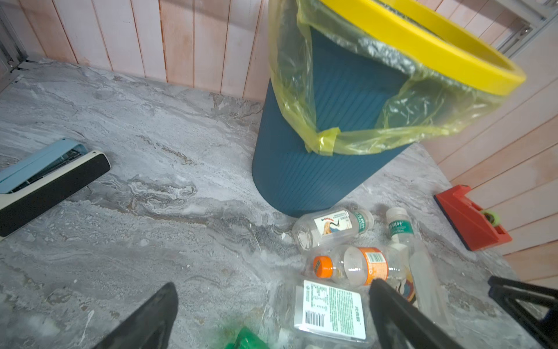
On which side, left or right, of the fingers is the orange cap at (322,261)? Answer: right
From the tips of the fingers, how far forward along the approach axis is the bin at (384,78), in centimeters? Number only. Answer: 11.4
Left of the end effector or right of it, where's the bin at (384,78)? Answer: right
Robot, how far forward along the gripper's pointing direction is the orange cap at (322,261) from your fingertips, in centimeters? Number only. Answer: 15.5
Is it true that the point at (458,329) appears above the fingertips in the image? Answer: no
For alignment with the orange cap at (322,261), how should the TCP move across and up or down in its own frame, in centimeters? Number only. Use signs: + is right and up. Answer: (7.9, -15.1)
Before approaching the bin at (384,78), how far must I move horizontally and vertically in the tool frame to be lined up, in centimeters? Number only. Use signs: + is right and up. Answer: (9.3, 8.6)
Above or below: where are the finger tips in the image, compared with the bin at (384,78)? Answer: below
